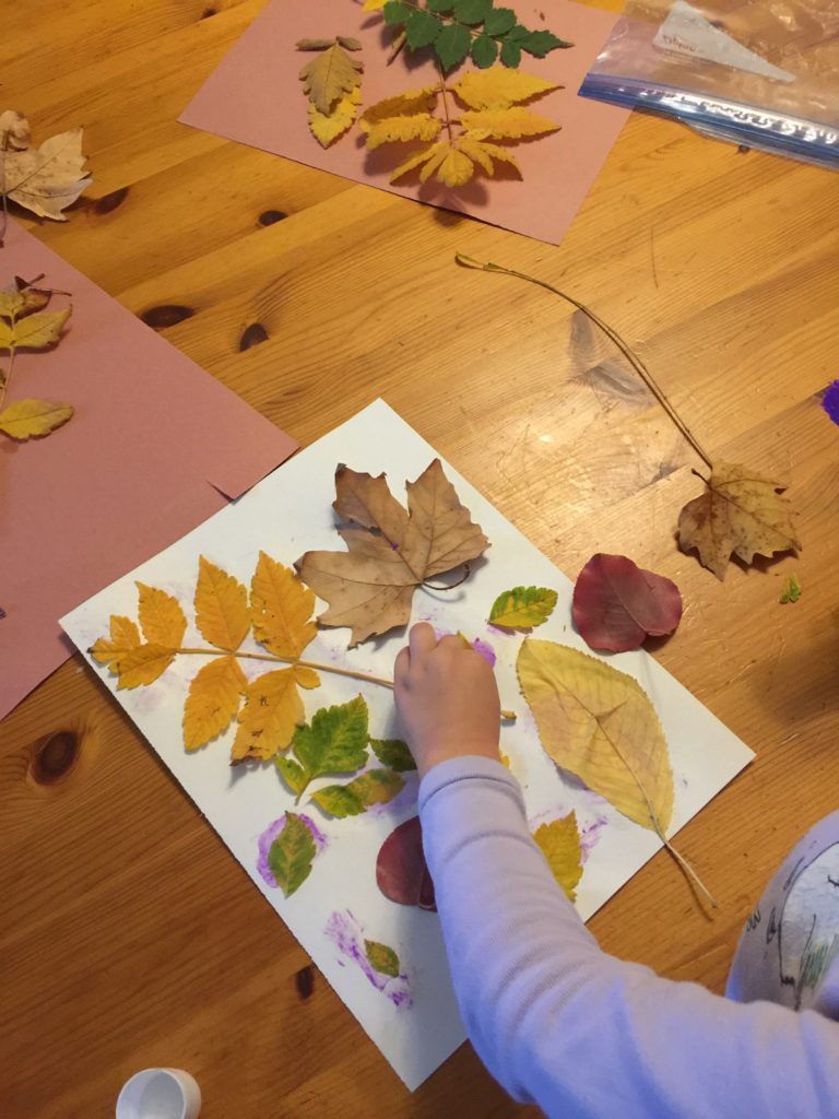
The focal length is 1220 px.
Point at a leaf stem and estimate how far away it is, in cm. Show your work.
Position in the image: (611, 336)
Edge pixels: (457, 252), (711, 463)
Size in pixels = √((711 − 457)² + (463 − 252)²) = 330 px
Actual size ≈ 18.6 cm
Distance from the camera = focal length × actual size ÷ size in pixels = 1220 × 18.6 ÷ 330 = 68.8 cm
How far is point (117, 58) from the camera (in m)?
0.796
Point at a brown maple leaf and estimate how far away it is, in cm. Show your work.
Position in the image: (388, 549)
Edge pixels: (319, 617), (453, 487)
Size in pixels = √((453 − 319)² + (617 − 487)²) = 187 px
Actual size ≈ 9.8 cm
Distance from the camera = focal length × actual size ÷ size in pixels = 1220 × 9.8 ÷ 187 = 63.9 cm
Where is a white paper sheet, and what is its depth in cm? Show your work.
Position in the image: (358, 843)
Edge pixels: (246, 496), (459, 1044)
Size in pixels = √((459 − 246)² + (1044 − 496)²) = 588 px
Actual size ≈ 29.2 cm
Distance from the camera = focal length × actual size ÷ size in pixels = 1220 × 29.2 ÷ 588 = 60.6 cm
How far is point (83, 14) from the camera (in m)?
0.814
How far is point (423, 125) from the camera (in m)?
0.738
